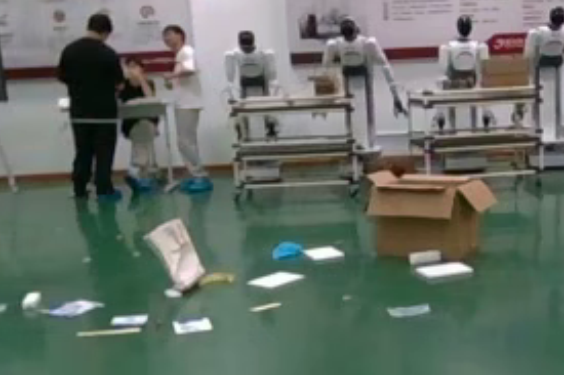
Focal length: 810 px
the box @ column 415, row 210 est. width (centimeters):
39
the box @ column 415, row 210 overall length (centimeters):
58
the box @ column 415, row 210 z distance from camera (centimeters):
415
